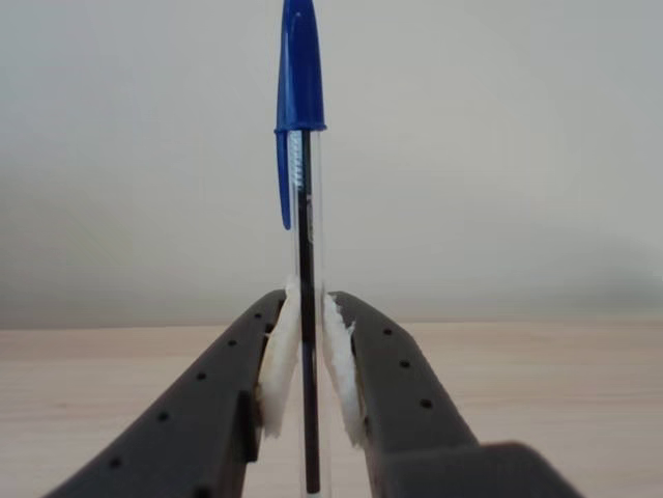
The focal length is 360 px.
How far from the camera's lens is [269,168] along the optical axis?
53.8 centimetres

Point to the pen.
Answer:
(301, 208)
